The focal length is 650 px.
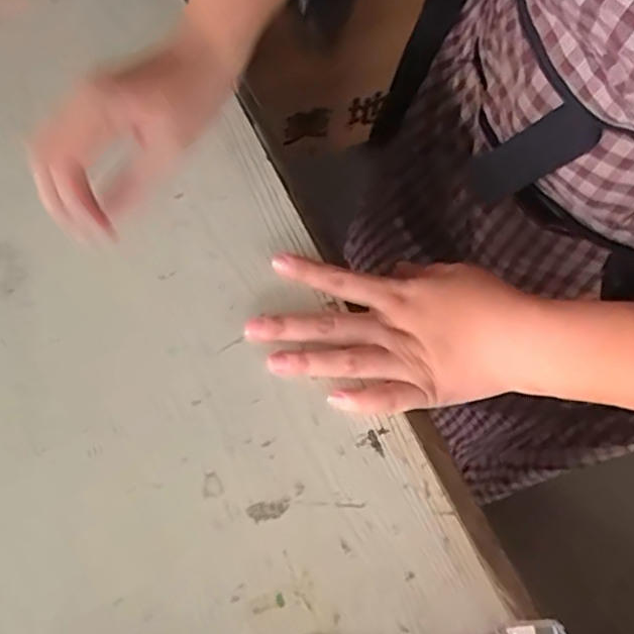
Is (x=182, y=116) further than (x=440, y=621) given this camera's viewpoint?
Yes

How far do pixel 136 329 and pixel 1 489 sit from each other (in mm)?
121

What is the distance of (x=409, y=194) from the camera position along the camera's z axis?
2.103 feet

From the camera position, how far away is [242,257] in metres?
0.423

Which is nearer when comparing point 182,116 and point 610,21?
point 610,21

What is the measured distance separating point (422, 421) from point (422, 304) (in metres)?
0.072

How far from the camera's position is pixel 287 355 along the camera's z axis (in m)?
0.387

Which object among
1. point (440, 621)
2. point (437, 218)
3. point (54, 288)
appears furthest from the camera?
point (437, 218)

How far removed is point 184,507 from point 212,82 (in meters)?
0.245

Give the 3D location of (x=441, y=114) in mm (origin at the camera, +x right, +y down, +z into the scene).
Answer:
(111, -179, 591)

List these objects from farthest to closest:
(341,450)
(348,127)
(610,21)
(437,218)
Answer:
(348,127) → (437,218) → (341,450) → (610,21)

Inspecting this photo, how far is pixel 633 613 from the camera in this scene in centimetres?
141.5

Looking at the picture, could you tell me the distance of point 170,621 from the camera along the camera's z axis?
336 millimetres

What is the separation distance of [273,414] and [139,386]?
0.083 metres

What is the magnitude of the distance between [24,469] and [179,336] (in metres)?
0.119

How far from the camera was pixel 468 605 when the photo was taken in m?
0.341

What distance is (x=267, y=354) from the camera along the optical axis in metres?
0.399

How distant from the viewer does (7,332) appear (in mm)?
408

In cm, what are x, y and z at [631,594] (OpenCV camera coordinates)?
(71.5, 63.3, 143.8)

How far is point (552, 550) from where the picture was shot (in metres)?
1.509

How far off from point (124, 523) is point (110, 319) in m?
0.128

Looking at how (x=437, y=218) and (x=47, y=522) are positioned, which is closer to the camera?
(x=47, y=522)

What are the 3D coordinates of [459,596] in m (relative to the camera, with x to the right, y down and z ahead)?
(0.078, 0.153, 0.343)
